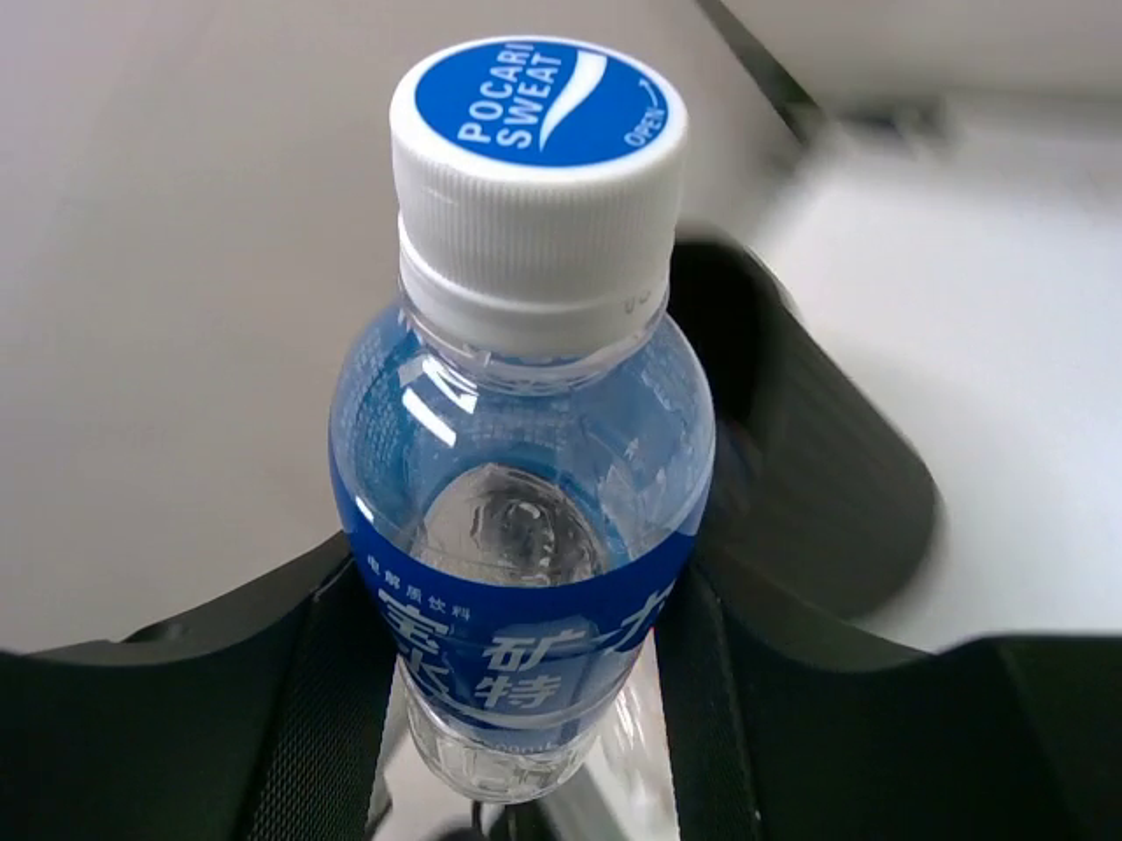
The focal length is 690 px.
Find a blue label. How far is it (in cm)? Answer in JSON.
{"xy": [535, 104], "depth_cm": 6.8}
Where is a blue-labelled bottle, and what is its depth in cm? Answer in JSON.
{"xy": [523, 407], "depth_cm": 8.0}
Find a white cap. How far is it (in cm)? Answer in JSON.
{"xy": [539, 148], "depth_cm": 6.3}
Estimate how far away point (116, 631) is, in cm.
66.9
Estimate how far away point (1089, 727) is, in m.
0.031
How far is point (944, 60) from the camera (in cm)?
57.4
